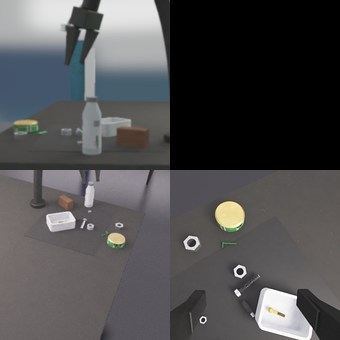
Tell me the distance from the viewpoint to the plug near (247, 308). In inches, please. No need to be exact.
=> 12 in
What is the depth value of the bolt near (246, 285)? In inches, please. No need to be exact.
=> 12 in
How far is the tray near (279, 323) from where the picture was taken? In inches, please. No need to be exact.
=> 13 in
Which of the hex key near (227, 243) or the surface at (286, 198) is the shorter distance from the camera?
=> the hex key near (227, 243)
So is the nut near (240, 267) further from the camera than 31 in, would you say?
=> no
